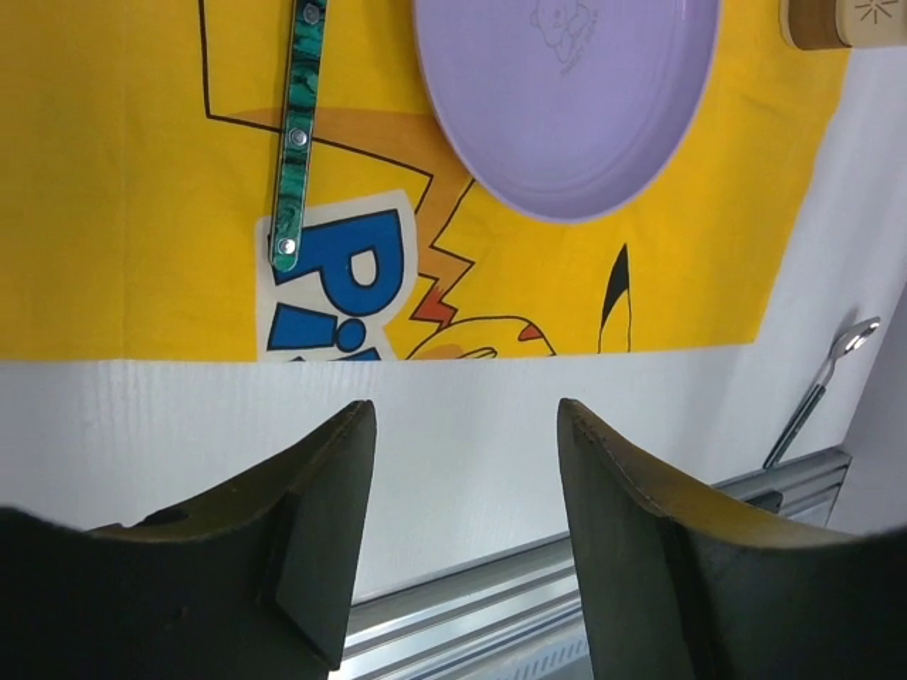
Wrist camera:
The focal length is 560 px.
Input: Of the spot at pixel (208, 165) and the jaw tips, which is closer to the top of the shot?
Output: the spot at pixel (208, 165)
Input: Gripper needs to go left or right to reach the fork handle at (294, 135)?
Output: left
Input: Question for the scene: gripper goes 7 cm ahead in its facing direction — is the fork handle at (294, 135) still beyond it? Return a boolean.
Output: true
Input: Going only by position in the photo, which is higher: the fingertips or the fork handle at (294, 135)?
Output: the fork handle at (294, 135)
